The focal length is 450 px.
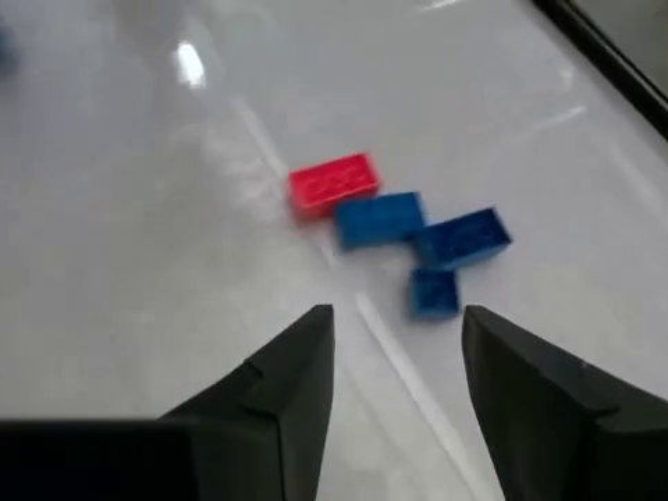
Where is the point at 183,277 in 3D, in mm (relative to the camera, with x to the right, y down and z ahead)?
(-104, 19, 320)

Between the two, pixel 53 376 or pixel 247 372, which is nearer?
pixel 247 372

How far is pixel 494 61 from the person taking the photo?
440mm

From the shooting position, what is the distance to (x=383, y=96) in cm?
40.8

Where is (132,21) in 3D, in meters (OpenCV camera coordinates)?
(-0.185, -0.211, 0.425)

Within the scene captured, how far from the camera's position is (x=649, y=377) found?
312 mm

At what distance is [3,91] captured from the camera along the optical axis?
1.242 ft

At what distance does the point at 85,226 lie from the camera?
0.331 meters

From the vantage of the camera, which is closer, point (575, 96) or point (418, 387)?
point (418, 387)

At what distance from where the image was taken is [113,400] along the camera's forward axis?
0.926ft

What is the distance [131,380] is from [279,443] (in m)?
0.262

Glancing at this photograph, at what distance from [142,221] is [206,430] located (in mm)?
324

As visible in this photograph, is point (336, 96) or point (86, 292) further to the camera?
point (336, 96)

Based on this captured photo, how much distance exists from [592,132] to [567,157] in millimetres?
45

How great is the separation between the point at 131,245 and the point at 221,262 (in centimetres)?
6.5

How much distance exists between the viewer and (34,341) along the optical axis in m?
0.294

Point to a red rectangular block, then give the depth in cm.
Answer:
(334, 184), 33.6 cm

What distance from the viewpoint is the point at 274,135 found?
0.379 metres

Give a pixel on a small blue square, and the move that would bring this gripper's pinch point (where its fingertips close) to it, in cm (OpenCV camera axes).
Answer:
[434,294], offset (5.2, 1.0, 19.2)
